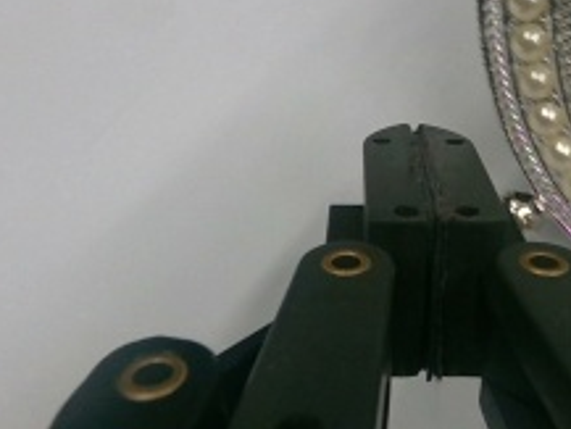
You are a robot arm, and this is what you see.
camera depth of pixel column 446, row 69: 164 mm
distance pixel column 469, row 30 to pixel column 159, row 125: 98 mm
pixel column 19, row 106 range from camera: 170 mm
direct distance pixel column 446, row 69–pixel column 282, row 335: 124 mm
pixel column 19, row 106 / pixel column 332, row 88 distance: 87 mm
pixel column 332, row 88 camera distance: 164 mm
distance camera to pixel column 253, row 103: 163 mm
